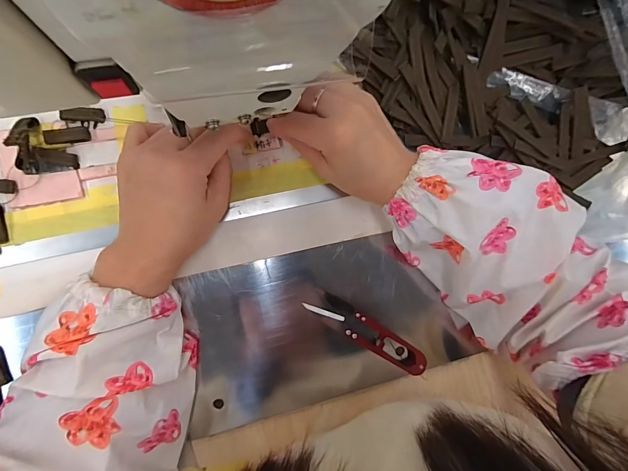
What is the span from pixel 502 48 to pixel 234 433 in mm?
402

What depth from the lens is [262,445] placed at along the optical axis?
29.2 cm

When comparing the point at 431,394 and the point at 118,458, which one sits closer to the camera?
the point at 118,458

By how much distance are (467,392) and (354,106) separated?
0.283 meters

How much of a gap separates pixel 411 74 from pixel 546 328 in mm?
223

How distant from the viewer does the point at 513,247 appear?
0.778 ft

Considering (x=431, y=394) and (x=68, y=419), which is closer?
(x=68, y=419)

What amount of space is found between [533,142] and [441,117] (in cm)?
8.9

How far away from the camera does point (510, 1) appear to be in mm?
276

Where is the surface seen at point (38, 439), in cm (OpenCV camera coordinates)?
(-16.0, 11.8, 19.5)

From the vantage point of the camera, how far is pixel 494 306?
0.274 metres

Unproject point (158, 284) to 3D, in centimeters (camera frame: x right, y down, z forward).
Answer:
(-10.5, 3.3, 22.9)

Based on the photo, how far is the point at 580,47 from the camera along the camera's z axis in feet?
0.955

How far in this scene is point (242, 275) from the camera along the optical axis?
27.9 centimetres

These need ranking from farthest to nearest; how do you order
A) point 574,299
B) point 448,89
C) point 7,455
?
point 448,89, point 574,299, point 7,455

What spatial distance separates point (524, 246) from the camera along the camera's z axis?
237 mm

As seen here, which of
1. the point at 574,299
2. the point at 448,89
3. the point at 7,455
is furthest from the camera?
the point at 448,89

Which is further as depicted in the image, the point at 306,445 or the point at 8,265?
the point at 8,265

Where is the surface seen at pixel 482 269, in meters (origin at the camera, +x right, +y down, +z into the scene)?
(0.125, 0.025, 0.251)

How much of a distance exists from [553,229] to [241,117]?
22.1 centimetres

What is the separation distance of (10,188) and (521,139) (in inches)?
16.23

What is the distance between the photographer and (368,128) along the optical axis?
0.236 metres

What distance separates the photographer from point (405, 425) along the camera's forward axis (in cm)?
22.8
